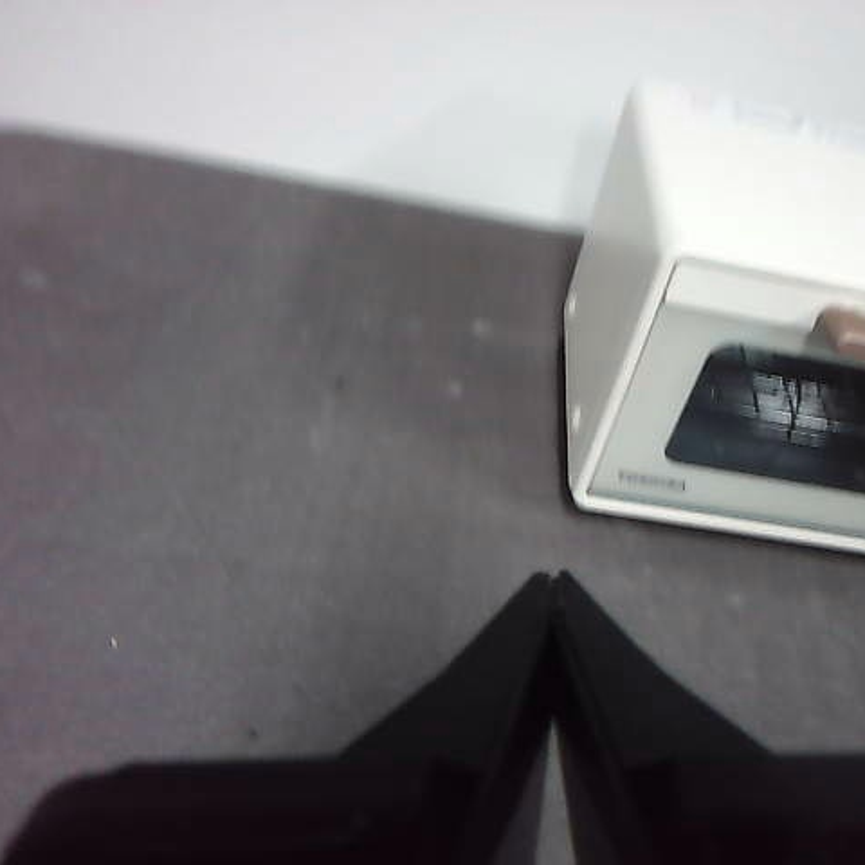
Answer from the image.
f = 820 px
Which way to the beige handle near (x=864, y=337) from the tool tip, left or right? Answer in a sentence.
It's right for the beige handle.
i need the depth for the beige handle
Answer in a sentence.
It's roughly 35.8 cm from the lens.
